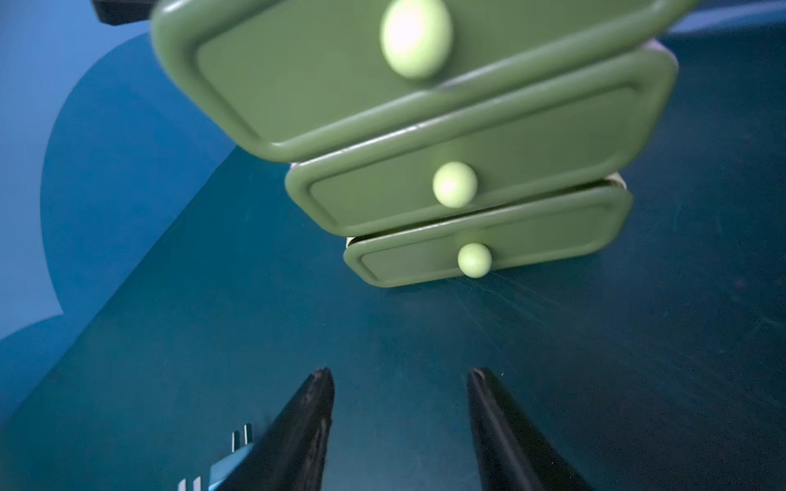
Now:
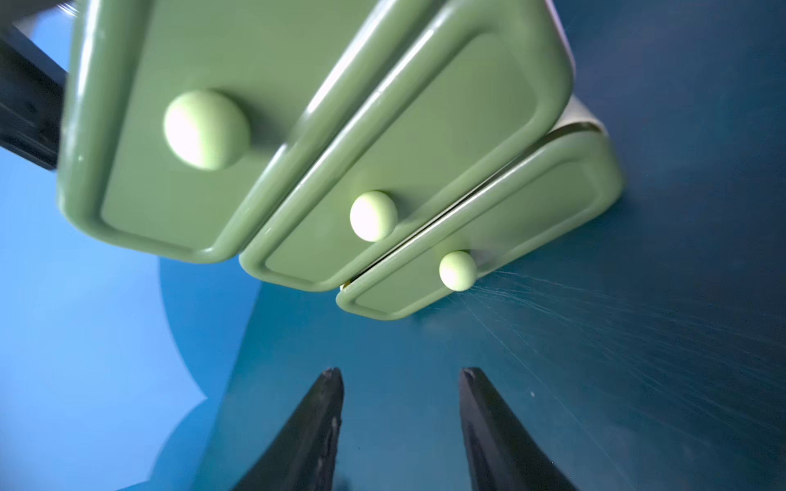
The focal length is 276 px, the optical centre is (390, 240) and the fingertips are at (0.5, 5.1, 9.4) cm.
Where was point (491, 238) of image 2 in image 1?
[510, 243]
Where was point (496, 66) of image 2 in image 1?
[617, 118]
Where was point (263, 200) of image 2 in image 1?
[371, 124]
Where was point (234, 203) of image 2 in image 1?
[342, 114]
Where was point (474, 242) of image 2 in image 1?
[499, 241]
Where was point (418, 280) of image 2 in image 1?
[425, 258]
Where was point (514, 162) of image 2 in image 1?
[571, 189]
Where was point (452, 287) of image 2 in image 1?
[468, 272]
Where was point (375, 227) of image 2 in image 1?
[456, 195]
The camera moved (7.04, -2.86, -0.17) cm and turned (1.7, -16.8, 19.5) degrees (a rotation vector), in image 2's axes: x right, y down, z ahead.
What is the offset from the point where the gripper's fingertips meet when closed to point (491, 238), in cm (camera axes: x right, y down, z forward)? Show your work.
Match in image 1: (510, 243)
Lens distortion: small
Corrected for the turn = (510, 243) rotated by (-1.7, 16.8, -19.5) degrees = (616, 189)
Disparity in x = 616 - 491 = 125 px
Pixels from centre = 616 - 390 = 226 px
Depth = (focal length * move right - pixels from centre * move ahead) / disparity = (276 * 7.04 - 226 * (-0.17)) / 125 = (1943.04 - (-38.42)) / 125 = 1981.46 / 125 = 15.9 cm
Right of the camera = (x - centre x) * depth / focal length = (491 - 390) * 15.9 / 276 = 5.8 cm
Down from the camera = (y - centre y) * depth / focal length = (238 - 240) * 15.9 / 276 = -0.1 cm
From the fingertips = (right, down, depth) - fingertips = (5.8, -0.1, 15.9) - (0.5, 5.1, 9.4) = (5.3, -5.2, 6.5) cm
Would the fingertips close on that exact spot? no
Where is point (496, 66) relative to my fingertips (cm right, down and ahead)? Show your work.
Match in image 1: (617, 118)
Lens distortion: small
Corrected for the turn = (617, 118) rotated by (-1.7, 16.8, -19.5) degrees = (711, -17)
Disparity in x = 711 - 496 = 215 px
Pixels from centre = 711 - 390 = 321 px
Depth = (focal length * move right - pixels from centre * move ahead) / disparity = (276 * 7.04 - 321 * (-0.17)) / 215 = (1943.04 - (-54.57)) / 215 = 1997.61 / 215 = 9.3 cm
Right of the camera ~ 3.6 cm
Down from the camera ~ -5.4 cm
From the fingertips = (right, down, depth) - fingertips = (3.6, -5.4, 9.3) - (0.5, 5.1, 9.4) = (3.1, -10.5, -0.1) cm
Would the fingertips close on that exact spot? no
